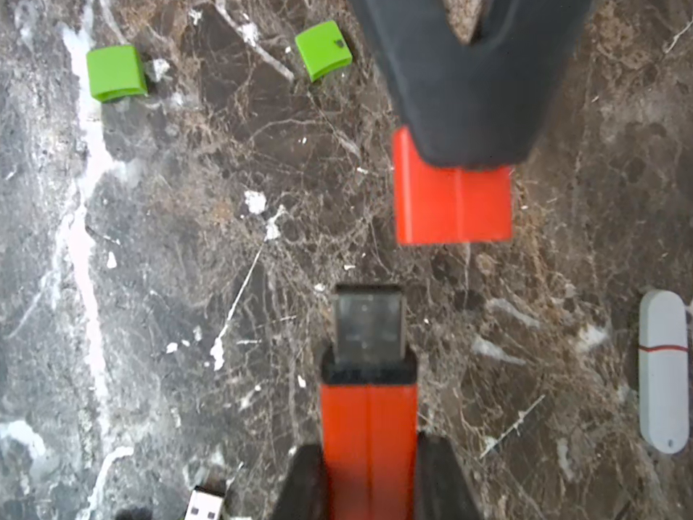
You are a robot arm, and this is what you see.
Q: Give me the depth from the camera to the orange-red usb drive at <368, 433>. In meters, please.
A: Roughly 0.09 m.
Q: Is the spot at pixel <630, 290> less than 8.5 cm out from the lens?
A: Nope.
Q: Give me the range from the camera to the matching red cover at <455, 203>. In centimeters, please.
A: Roughly 7 cm.
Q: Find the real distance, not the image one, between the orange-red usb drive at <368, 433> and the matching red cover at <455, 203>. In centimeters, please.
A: Roughly 4 cm.
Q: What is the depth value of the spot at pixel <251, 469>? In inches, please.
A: Roughly 8 in.
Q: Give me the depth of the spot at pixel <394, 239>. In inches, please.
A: Roughly 8 in.
